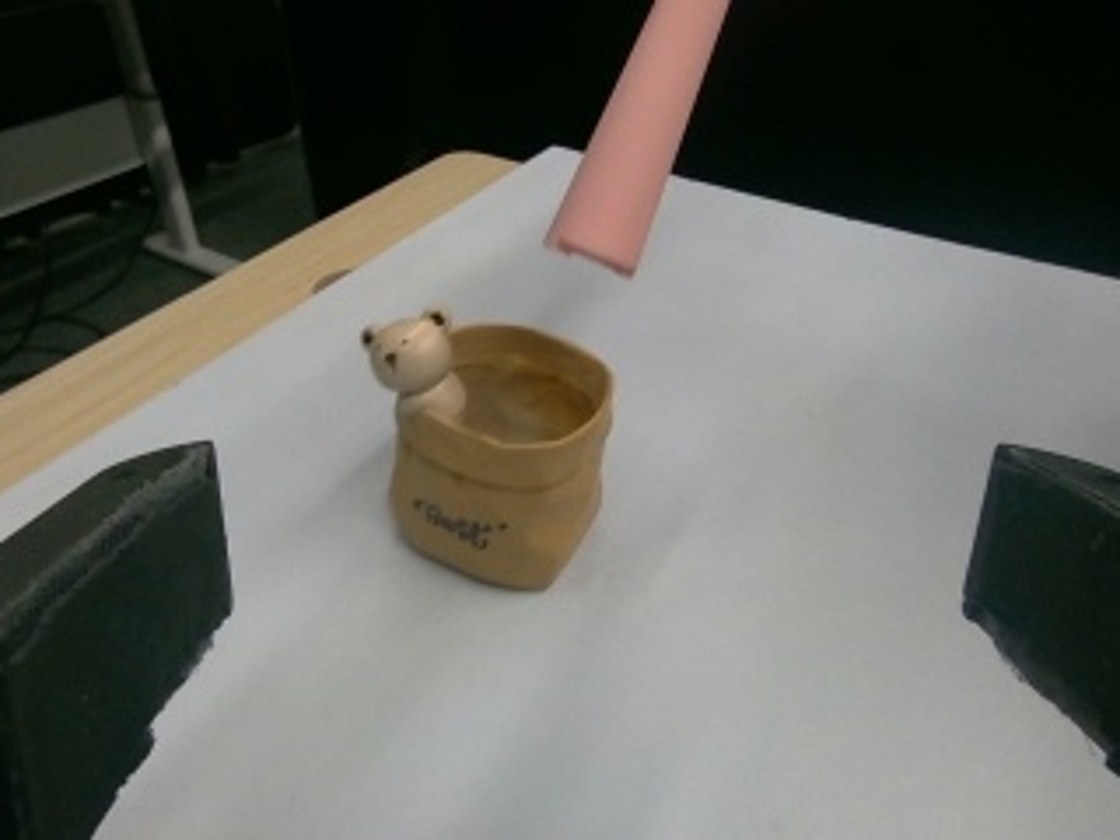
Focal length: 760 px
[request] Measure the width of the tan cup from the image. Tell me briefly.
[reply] The tan cup: about 0.069 metres.
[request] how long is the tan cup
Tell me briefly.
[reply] Estimated 0.099 metres.
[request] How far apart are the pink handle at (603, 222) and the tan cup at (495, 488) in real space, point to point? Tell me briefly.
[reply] Just about 0.095 metres.
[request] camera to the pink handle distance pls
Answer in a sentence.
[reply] That's 0.220 metres.
